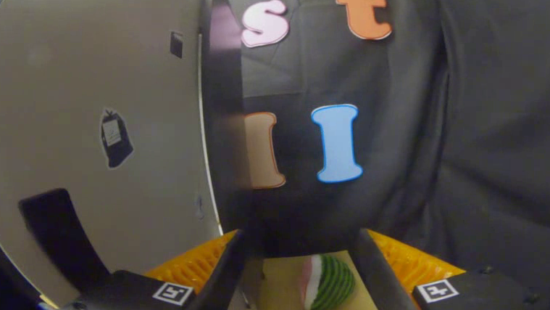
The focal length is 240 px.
<question>Which lies at a shorter distance from the camera: the black cloth wall seen at column 490, row 108 or the spot at pixel column 256, row 1?</question>
<answer>black cloth wall seen at column 490, row 108</answer>
<question>Which lies at a shorter distance from the camera: the spot at pixel column 419, row 234 or the spot at pixel column 506, row 91?</question>
<answer>spot at pixel column 506, row 91</answer>
<question>Estimate the distance from the camera to the spot at pixel column 363, row 102. (in millimeters) Just the number.</question>
<answer>763</answer>
<question>From the viewpoint of this shot, is the spot at pixel column 349, row 30 under 300 mm away? (Y/N)</question>
<answer>N</answer>
